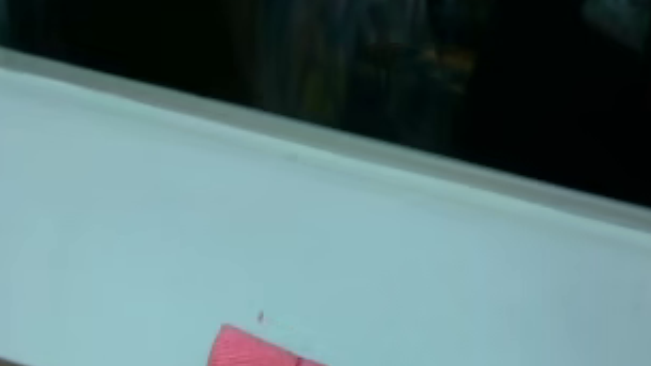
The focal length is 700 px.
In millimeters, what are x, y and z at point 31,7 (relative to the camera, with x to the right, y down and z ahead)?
(-299, -178, 740)

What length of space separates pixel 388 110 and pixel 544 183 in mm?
166

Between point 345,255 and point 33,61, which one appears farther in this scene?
point 33,61

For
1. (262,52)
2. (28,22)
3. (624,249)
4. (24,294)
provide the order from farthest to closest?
(24,294) > (28,22) > (262,52) > (624,249)

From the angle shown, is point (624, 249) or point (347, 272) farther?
point (347, 272)

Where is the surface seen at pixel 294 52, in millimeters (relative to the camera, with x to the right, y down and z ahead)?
(-28, -125, 681)

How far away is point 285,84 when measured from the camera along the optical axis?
69.5cm

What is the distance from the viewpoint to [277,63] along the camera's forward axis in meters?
0.69

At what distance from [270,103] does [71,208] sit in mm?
254

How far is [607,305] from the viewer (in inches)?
24.94

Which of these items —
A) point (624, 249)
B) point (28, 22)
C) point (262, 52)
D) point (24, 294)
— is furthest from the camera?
point (24, 294)

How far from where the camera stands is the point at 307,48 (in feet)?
2.22

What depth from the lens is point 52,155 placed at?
0.75m

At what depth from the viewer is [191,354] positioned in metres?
0.79

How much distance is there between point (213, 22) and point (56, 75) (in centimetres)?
17.8

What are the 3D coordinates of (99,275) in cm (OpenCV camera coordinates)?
(-25.1, 10.4, 79.1)

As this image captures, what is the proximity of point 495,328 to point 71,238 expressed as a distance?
0.47 metres

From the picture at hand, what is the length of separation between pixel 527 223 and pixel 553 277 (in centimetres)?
5.9

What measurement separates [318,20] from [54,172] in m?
0.33

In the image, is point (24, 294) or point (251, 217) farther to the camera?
point (24, 294)

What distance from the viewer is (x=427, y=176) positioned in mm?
649

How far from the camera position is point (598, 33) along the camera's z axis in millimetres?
603

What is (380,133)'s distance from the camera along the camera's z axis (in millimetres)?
685
